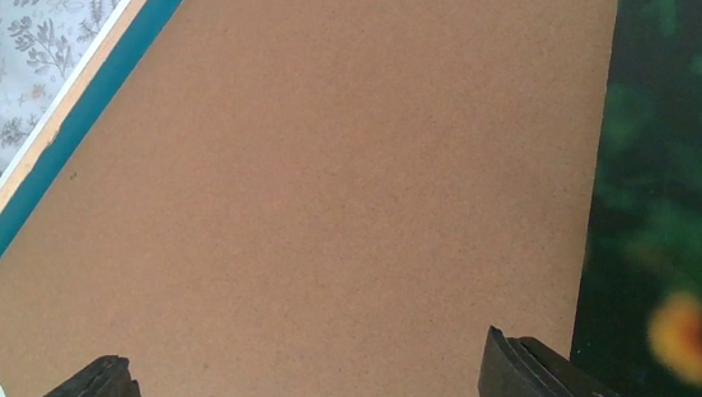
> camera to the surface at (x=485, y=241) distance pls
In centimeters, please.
About 20.6 cm from the camera.
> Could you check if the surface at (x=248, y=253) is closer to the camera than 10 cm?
No.
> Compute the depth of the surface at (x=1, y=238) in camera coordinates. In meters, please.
0.317 m, roughly.
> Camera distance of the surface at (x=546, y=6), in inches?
About 8.7 in from the camera.
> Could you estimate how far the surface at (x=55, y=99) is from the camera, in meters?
I'd estimate 0.331 m.
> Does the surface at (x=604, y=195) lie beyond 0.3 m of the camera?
No.
